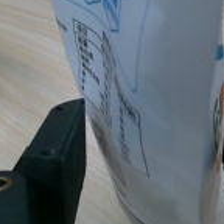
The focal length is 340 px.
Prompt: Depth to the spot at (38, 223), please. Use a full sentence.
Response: The camera is separated from the spot at (38, 223) by 7.9 centimeters.

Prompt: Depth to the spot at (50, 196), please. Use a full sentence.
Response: The camera is separated from the spot at (50, 196) by 7.6 centimeters.

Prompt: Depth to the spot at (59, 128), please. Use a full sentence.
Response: The camera is separated from the spot at (59, 128) by 8.6 centimeters.

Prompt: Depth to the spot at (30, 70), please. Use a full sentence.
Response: The camera is separated from the spot at (30, 70) by 25.5 centimeters.

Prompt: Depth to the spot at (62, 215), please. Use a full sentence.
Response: The camera is separated from the spot at (62, 215) by 7.7 centimeters.

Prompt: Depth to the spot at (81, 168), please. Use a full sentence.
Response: The camera is separated from the spot at (81, 168) by 9.4 centimeters.

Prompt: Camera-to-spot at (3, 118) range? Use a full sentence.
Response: The estimated depth of the spot at (3, 118) from the camera is 23.1 centimeters.

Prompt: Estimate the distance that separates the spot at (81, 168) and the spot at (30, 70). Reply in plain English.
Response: Straight-line distance, the spot at (81, 168) to the spot at (30, 70): 17.6 centimeters.

